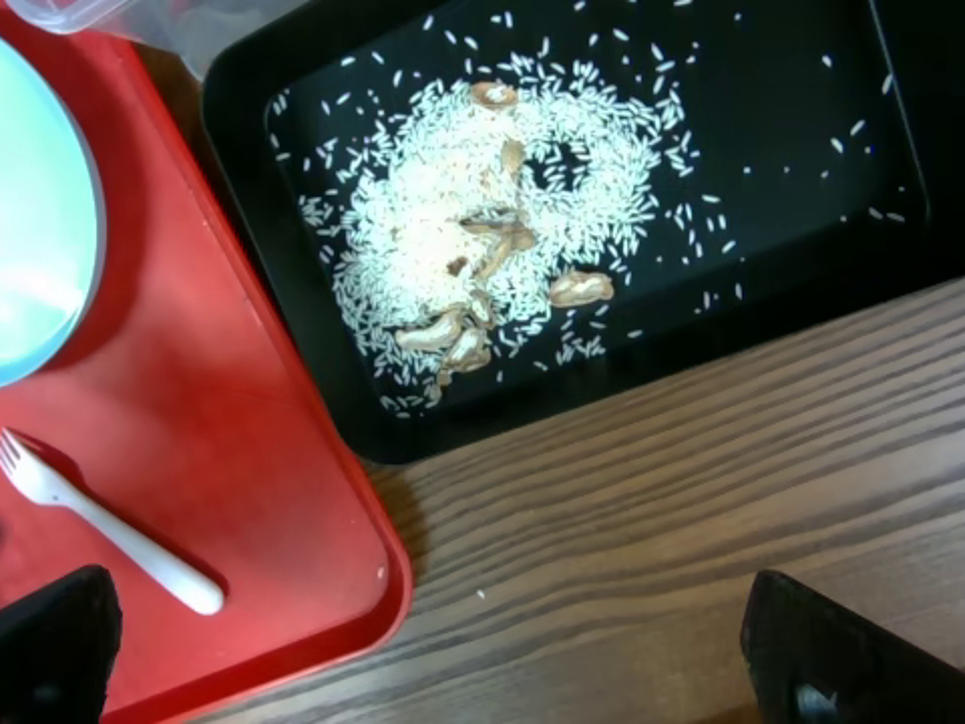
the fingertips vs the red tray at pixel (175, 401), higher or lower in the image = lower
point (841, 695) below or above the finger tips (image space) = below
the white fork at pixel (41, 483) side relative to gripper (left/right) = left
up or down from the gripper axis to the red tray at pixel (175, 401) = down
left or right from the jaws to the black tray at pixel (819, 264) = right
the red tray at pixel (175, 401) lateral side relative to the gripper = left
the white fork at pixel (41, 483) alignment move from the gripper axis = 8.6 inches to the left, then 5.5 inches down
